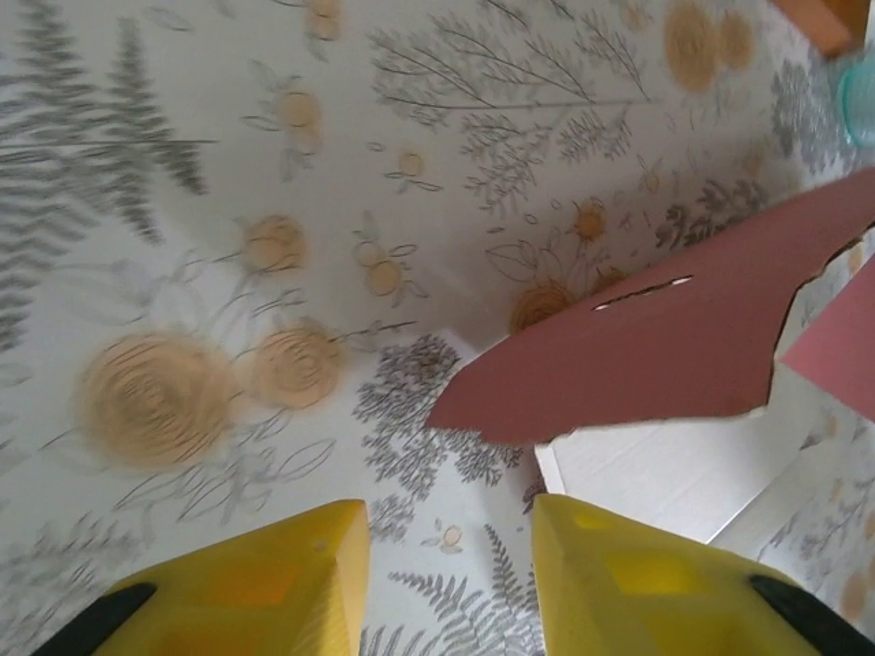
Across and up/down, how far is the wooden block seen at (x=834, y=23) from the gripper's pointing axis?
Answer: 0.232 m right / 0.098 m up
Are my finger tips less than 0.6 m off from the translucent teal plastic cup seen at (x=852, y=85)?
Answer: Yes
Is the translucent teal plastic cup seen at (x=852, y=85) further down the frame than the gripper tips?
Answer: No
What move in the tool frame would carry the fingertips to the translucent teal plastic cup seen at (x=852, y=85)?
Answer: 0.268 m right / 0.064 m up / 0.315 m forward
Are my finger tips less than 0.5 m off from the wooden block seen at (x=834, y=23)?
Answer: Yes
